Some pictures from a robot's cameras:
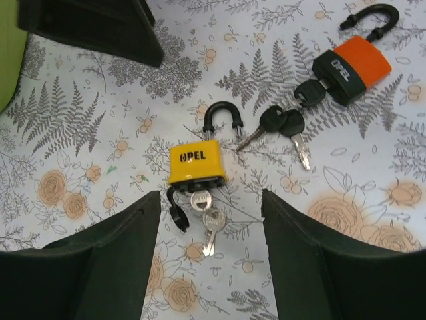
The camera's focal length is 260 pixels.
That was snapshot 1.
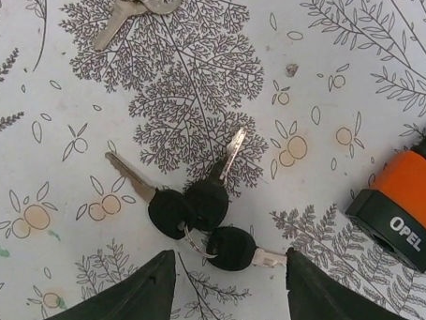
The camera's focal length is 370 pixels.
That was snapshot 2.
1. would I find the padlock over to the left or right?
right
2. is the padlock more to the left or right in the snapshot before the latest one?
right
